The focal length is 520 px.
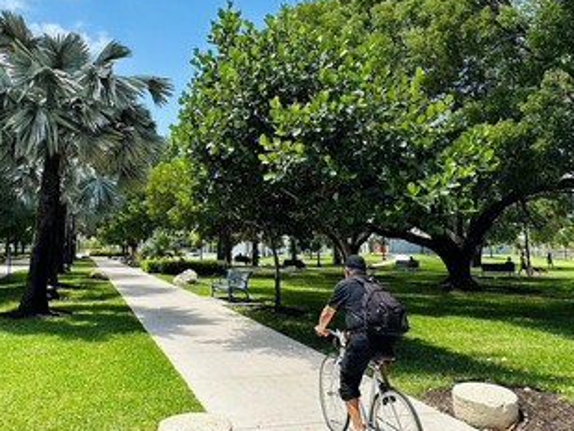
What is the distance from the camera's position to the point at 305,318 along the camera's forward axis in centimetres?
1357

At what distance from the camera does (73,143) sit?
43.3 feet

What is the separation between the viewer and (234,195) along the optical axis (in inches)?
453

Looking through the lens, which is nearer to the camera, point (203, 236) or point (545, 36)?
point (545, 36)

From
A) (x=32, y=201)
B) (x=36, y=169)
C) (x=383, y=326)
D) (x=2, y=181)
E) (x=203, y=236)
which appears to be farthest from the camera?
(x=203, y=236)

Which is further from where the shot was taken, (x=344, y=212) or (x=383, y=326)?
(x=344, y=212)

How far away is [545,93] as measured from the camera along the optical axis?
1414 cm

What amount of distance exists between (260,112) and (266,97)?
0.34m

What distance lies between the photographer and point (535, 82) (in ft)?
49.1

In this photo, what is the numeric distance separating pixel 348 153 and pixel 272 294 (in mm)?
11175

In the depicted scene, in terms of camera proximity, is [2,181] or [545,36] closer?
[545,36]

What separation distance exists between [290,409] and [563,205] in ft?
77.3

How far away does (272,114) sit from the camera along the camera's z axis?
9.66 m

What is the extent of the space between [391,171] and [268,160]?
6.87 feet

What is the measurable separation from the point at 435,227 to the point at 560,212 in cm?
2085

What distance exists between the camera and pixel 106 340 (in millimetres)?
10279

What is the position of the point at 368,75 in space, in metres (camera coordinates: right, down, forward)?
(1.43, -2.56, 9.41)

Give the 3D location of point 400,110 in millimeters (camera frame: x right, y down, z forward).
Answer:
(2000, -1937, 9554)

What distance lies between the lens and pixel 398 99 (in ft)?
31.9

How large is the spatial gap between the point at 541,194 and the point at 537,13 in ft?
27.4

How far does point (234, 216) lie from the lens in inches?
508

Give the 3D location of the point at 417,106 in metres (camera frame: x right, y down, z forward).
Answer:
(2.28, -1.99, 9.50)

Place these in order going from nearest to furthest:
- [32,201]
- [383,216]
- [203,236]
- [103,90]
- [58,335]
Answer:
[383,216], [58,335], [103,90], [32,201], [203,236]
